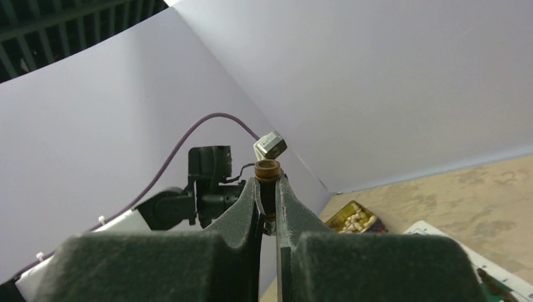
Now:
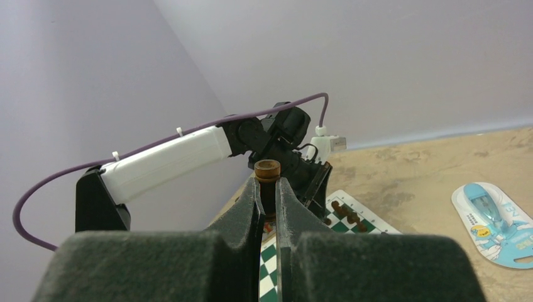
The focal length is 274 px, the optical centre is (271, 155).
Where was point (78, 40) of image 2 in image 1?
[166, 107]
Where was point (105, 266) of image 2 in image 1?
on the gripper
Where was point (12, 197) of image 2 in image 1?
hidden
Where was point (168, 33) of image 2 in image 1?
[235, 88]
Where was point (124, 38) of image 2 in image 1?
[200, 99]
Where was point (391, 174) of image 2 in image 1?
[480, 200]
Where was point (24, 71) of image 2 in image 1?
[130, 139]
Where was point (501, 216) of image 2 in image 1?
out of view
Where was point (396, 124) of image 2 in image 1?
[477, 143]
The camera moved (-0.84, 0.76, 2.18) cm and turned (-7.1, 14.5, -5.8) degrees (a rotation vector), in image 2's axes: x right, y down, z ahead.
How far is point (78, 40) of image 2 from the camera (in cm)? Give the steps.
In image 1: (166, 107)
Lens distortion: small
Corrected for the turn = (166, 107) rotated by (7.1, -14.5, 5.8) degrees = (79, 45)
Parallax in y = 45 - 40 = 5 px, too small to triangulate
Depth ≈ 70.9 cm
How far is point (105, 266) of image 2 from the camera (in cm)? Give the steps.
In image 1: it moves with the camera, so can't triangulate
Depth ≈ 3.2 cm
